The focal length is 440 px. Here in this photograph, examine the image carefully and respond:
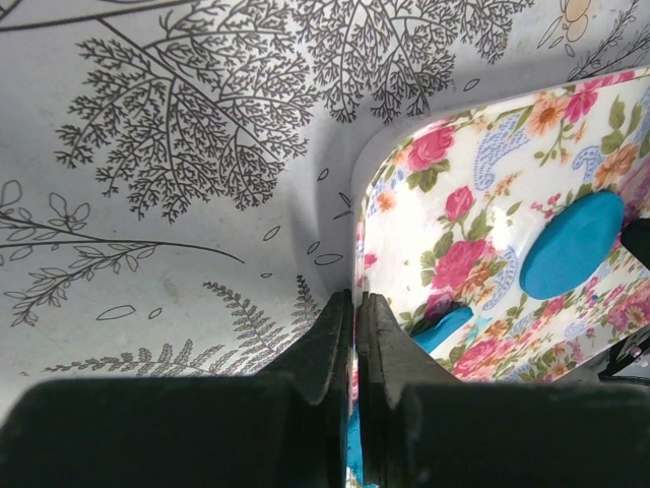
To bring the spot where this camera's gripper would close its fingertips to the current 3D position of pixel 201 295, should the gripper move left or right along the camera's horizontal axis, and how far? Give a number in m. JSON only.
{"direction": "left", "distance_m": 0.046}

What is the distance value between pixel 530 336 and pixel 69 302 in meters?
0.230

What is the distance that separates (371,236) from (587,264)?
140 mm

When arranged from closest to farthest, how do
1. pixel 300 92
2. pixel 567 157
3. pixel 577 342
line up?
pixel 300 92, pixel 567 157, pixel 577 342

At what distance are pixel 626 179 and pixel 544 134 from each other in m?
0.076

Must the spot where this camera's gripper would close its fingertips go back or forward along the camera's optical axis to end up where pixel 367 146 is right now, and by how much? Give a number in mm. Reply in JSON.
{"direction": "back", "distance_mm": 31}

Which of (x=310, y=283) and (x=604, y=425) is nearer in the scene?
(x=604, y=425)

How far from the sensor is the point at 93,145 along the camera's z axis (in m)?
0.090

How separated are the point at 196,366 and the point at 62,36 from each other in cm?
9.6

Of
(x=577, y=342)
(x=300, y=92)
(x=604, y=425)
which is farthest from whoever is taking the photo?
(x=577, y=342)

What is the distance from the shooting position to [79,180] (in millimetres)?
92

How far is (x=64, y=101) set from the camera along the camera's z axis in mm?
83

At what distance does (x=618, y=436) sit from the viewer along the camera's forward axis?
0.029 meters

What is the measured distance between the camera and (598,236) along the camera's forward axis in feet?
0.647

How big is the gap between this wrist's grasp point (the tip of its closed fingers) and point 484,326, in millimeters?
93

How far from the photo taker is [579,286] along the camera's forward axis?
0.234 metres

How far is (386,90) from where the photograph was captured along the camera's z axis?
111 millimetres

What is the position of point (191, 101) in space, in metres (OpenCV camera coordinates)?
(-0.027, -0.029, 0.092)

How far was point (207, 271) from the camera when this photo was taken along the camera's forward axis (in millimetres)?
120

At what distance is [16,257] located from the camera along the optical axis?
9.6 centimetres

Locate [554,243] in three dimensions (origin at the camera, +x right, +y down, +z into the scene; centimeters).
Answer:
(10.0, 0.0, 18.2)

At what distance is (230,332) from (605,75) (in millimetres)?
134

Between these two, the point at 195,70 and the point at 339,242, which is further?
the point at 339,242

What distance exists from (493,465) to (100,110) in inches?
3.50

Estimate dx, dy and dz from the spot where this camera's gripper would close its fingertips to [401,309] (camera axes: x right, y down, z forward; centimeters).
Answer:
(1.8, 0.5, 1.8)

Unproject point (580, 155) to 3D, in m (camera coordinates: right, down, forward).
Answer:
(0.099, -0.034, 0.160)

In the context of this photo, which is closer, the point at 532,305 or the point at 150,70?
the point at 150,70
